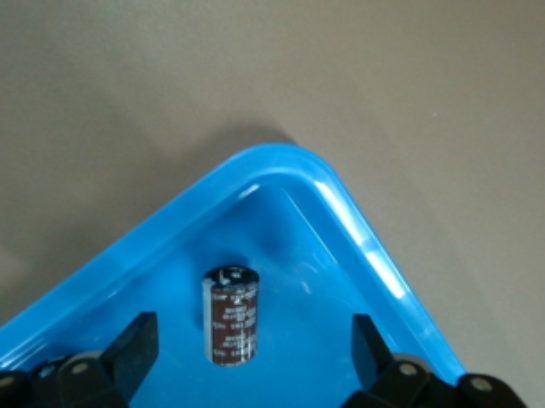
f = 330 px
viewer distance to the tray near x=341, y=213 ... 162 millimeters
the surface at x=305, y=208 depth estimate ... 184 millimeters
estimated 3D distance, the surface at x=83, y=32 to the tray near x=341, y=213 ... 151 millimeters
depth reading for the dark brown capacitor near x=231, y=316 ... 167 millimeters
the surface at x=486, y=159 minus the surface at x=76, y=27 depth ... 47 millimeters
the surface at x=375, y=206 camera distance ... 199 millimeters
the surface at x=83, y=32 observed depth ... 156 millimeters
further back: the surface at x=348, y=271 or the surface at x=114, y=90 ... The surface at x=348, y=271
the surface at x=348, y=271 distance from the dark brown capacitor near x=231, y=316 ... 76 millimeters
